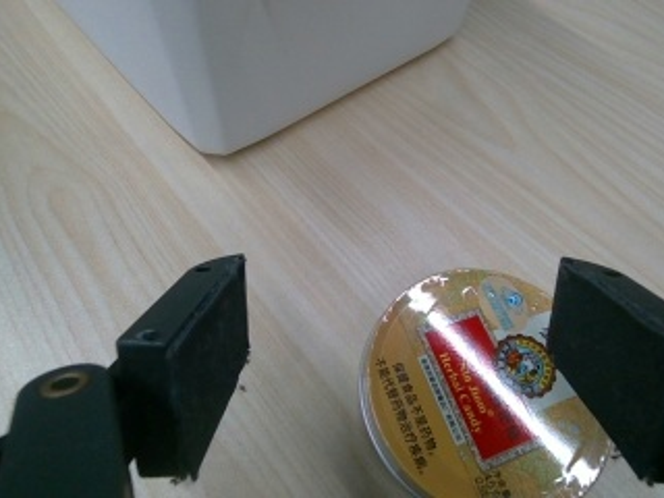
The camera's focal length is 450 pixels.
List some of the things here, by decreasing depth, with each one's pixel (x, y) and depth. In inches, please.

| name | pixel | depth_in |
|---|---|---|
| white plastic box | [225, 75] | 6.0 |
| round gold tin | [461, 393] | 4.9 |

